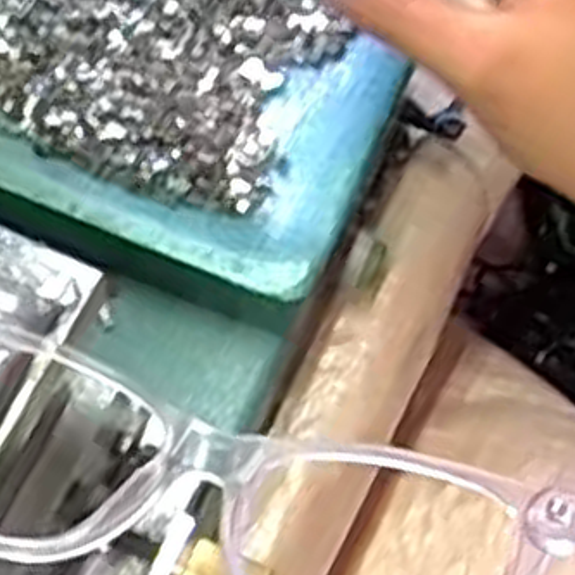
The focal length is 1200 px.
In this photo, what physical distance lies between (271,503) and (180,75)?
15.6 centimetres

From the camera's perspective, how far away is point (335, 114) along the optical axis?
0.428 meters

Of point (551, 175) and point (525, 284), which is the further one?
point (525, 284)

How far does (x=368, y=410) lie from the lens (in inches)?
17.65

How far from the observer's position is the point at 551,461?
1.729 ft

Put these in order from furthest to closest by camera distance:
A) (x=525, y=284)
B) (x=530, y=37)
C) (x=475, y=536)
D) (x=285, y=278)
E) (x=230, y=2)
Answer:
(x=525, y=284) → (x=475, y=536) → (x=230, y=2) → (x=285, y=278) → (x=530, y=37)

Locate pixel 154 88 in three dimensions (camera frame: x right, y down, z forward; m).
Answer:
(-0.047, -0.069, 0.422)

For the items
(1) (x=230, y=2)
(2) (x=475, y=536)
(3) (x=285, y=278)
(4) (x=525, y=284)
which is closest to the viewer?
(3) (x=285, y=278)

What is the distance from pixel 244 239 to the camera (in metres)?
0.398

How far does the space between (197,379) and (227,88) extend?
10.6cm

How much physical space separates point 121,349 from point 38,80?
10.1 cm

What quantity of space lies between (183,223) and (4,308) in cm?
14.5

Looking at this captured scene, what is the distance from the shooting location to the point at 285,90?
43.6 centimetres

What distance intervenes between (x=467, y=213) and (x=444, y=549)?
0.482 ft

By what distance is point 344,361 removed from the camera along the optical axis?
452 millimetres

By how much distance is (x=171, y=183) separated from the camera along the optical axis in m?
0.408

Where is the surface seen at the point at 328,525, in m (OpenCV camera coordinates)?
(0.015, 0.086, 0.431)

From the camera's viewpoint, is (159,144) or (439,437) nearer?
(159,144)

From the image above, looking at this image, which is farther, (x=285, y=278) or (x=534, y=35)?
(x=285, y=278)

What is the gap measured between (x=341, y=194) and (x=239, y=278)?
1.95 inches

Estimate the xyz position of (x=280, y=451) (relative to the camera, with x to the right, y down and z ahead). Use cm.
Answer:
(-0.1, 3.2, 23.6)

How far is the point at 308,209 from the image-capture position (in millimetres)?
407

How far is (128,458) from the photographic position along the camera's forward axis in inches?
13.71
